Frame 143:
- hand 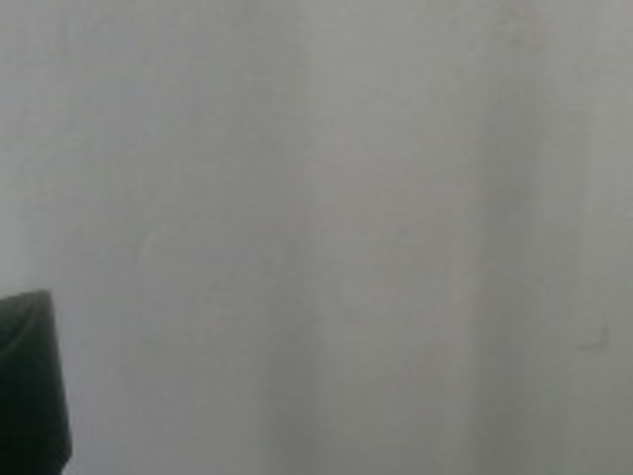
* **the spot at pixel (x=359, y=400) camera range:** 6.7 inches.
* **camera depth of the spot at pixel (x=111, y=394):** 6.8 inches.
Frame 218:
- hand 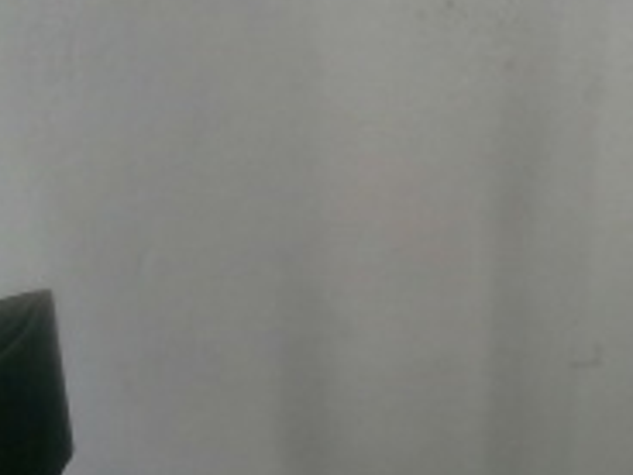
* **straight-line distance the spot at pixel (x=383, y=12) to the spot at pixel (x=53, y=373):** 3.9 inches.
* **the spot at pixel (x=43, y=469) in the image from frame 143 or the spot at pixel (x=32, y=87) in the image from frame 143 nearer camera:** The spot at pixel (x=43, y=469) in the image from frame 143.
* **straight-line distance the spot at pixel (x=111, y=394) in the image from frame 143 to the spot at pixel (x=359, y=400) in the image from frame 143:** 2.3 inches.
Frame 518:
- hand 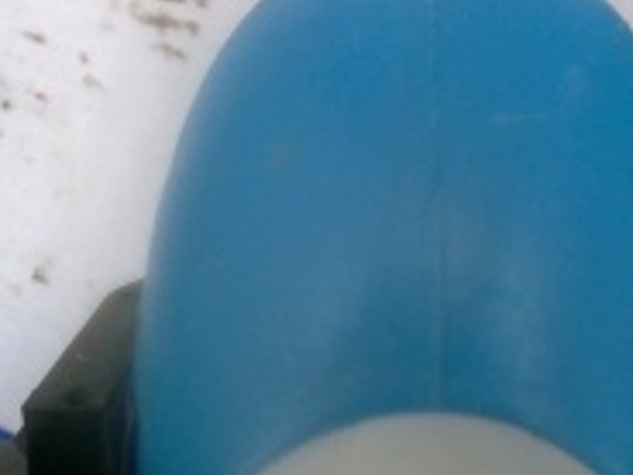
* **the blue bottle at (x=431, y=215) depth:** 2.8 inches.
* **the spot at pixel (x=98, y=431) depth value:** 2.9 inches.
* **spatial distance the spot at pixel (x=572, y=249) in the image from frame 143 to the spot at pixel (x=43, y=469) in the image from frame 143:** 4.6 inches.
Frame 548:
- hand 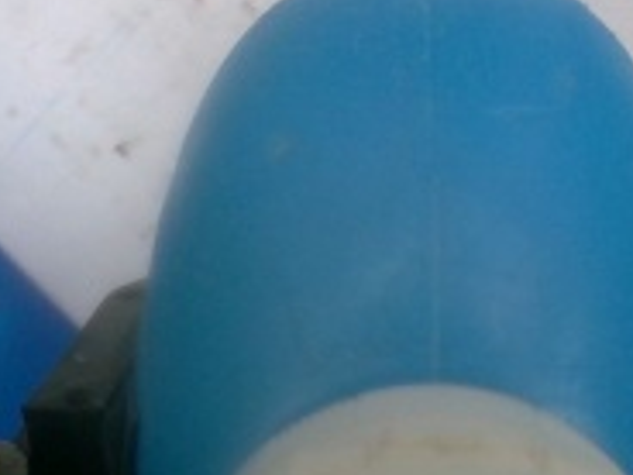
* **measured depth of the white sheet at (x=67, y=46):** 14.5 inches.
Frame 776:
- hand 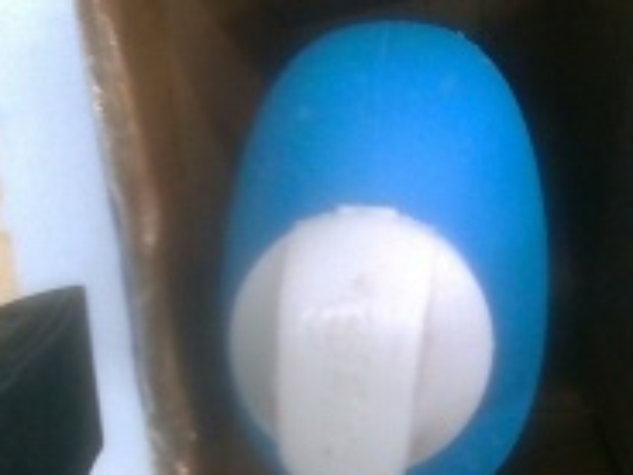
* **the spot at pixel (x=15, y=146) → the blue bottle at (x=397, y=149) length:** 9.9 inches.
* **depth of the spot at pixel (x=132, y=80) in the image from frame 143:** 6.1 inches.
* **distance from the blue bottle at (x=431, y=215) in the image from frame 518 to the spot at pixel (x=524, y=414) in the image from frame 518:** 0.8 inches.
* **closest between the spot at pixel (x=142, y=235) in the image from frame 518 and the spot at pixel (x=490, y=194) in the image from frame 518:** The spot at pixel (x=490, y=194) in the image from frame 518.
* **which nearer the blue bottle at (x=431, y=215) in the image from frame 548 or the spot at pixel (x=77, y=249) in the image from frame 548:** The blue bottle at (x=431, y=215) in the image from frame 548.
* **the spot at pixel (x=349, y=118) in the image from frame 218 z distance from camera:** 6.2 inches.
